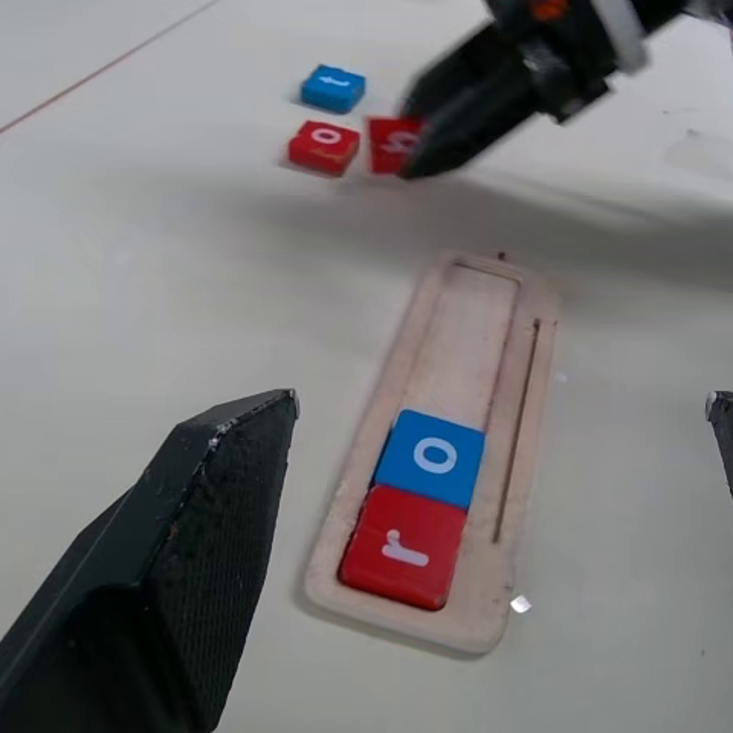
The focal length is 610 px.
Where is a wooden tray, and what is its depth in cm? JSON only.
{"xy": [474, 344], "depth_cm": 23.8}
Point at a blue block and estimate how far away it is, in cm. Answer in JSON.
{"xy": [429, 458], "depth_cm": 19.5}
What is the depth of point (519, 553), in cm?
18.8
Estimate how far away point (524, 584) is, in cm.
18.1
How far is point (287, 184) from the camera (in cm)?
29.2
